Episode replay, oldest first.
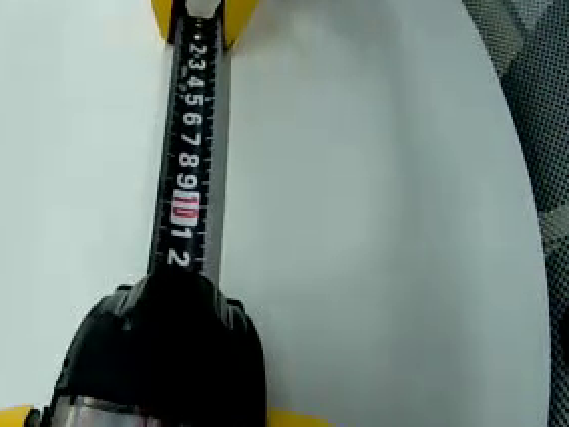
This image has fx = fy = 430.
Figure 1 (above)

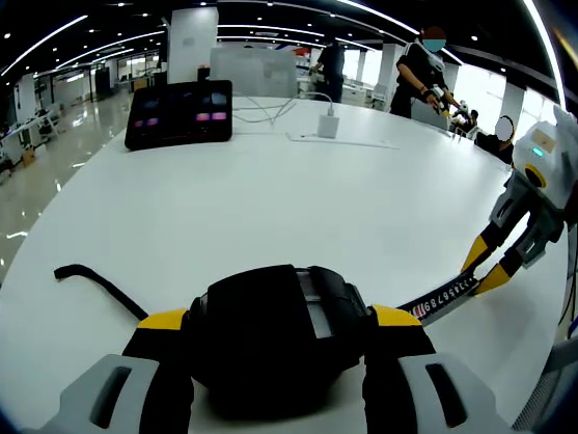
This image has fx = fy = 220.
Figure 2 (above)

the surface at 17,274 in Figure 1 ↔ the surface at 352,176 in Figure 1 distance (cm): 15.7
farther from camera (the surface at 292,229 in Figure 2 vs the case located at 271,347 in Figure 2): surface at 292,229 in Figure 2
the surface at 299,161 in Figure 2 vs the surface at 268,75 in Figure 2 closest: surface at 299,161 in Figure 2
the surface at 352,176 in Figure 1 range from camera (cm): 20.3
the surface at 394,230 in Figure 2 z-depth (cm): 25.0
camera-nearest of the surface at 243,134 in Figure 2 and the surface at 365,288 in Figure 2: surface at 365,288 in Figure 2
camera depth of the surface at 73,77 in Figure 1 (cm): 18.8
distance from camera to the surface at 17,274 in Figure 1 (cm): 14.8
